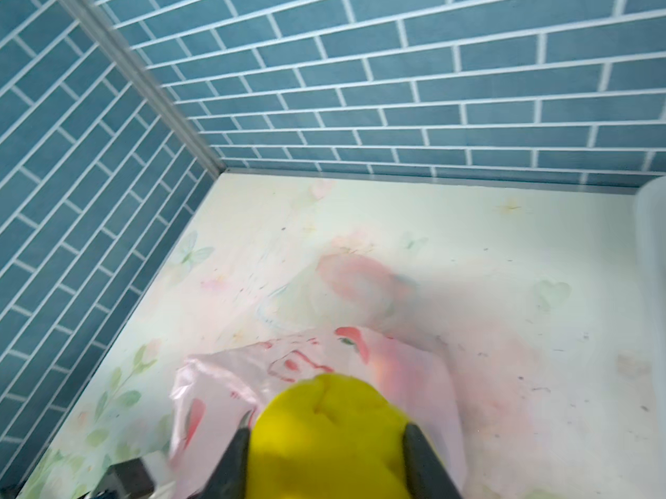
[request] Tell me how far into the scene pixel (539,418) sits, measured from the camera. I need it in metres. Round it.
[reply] 0.39 metres
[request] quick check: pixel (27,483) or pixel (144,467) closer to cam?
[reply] Pixel (144,467)
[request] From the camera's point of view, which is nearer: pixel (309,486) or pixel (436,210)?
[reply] Pixel (309,486)
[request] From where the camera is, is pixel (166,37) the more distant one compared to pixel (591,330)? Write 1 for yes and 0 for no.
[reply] 1
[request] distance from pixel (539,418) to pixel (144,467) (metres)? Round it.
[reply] 0.39 metres
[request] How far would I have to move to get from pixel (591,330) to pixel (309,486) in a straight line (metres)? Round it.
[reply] 0.45 metres
